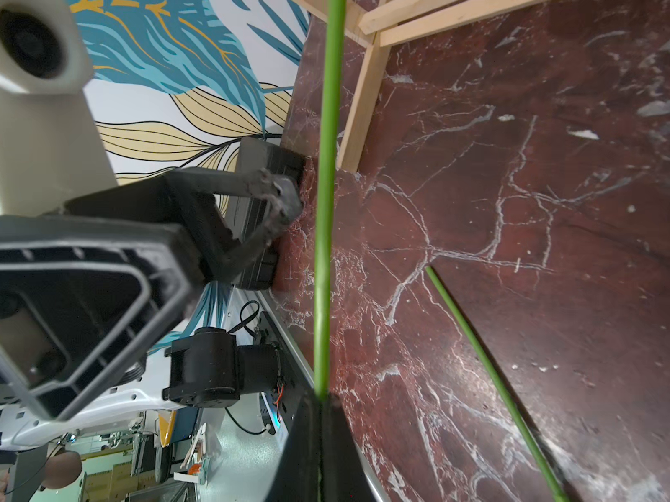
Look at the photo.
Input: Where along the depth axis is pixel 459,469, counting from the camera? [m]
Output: In camera coordinates, pixel 459,469 has a depth of 0.212 metres.
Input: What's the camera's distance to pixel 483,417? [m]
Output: The range from the camera to pixel 483,417 is 0.203 metres.
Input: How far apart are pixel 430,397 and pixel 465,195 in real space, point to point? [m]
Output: The distance from pixel 430,397 to pixel 465,195 is 0.154 metres.
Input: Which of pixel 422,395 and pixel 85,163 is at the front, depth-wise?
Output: Of pixel 422,395 and pixel 85,163, nearest the camera position is pixel 85,163.
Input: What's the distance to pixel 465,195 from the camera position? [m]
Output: In camera coordinates, pixel 465,195 has a depth of 0.230 metres.
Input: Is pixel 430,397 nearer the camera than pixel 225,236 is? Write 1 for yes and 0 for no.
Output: 0
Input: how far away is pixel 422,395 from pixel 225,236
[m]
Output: Pixel 422,395 lies at a distance from pixel 225,236 of about 0.199 metres.
